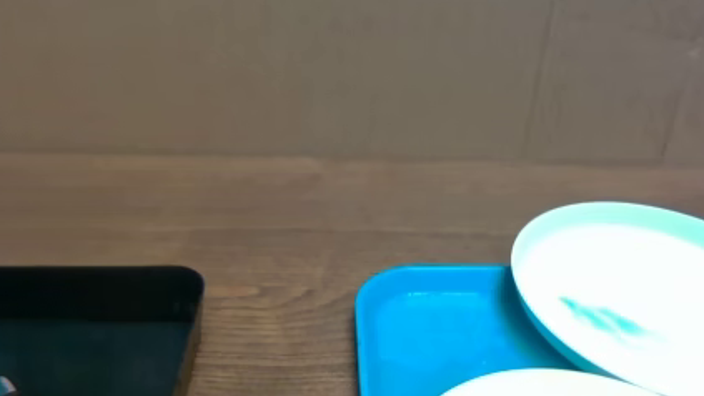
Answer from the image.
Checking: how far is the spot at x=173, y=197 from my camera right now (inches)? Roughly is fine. About 21 inches.
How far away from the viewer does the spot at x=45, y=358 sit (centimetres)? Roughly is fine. About 32 centimetres.
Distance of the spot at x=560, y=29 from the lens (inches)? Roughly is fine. About 22 inches.
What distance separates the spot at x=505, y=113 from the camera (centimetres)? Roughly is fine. About 60 centimetres.
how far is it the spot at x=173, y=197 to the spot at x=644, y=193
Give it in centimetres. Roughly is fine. About 46 centimetres.
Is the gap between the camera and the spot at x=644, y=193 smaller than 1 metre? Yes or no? Yes.
